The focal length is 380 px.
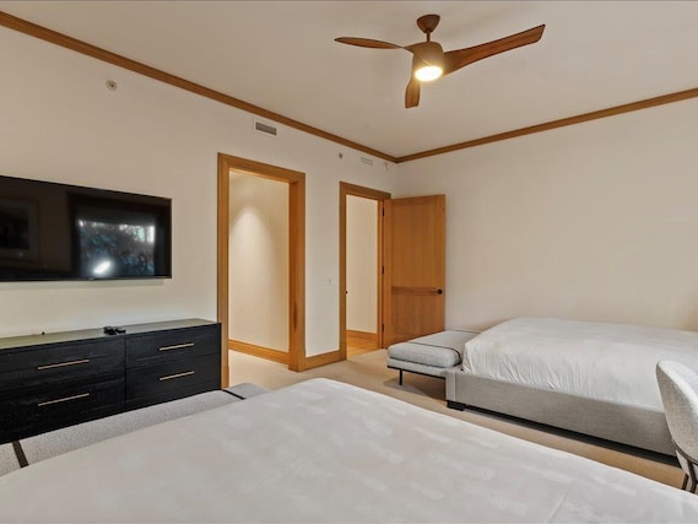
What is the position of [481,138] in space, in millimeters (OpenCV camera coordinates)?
(1812, -1705, 5363)

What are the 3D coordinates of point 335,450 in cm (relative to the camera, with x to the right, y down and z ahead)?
(-5, 62, 126)

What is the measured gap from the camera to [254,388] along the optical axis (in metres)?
2.26

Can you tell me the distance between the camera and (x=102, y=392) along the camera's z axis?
104 inches

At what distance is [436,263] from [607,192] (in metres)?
2.18

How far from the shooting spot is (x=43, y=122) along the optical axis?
276 centimetres

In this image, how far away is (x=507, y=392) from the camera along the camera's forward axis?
3291mm

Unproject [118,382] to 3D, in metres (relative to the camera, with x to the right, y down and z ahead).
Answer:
(-1.67, 0.87, 2.71)

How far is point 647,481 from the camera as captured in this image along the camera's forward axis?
3.69 feet

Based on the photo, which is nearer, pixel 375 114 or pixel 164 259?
pixel 164 259

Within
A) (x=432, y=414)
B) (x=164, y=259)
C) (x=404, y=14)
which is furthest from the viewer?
(x=164, y=259)

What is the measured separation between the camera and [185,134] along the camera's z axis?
363cm

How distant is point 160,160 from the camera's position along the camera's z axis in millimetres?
3439

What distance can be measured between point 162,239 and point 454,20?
2928 mm

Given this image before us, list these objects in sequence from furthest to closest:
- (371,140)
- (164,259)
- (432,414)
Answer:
(371,140) > (164,259) > (432,414)

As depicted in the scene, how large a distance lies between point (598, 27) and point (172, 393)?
4254mm

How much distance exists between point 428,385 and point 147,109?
395 centimetres

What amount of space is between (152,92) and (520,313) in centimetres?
486

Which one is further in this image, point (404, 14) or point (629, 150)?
point (629, 150)

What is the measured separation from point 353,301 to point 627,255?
13.6 feet

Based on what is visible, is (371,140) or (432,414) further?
(371,140)

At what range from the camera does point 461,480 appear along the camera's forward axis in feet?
3.62

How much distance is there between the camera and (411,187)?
6.20 metres
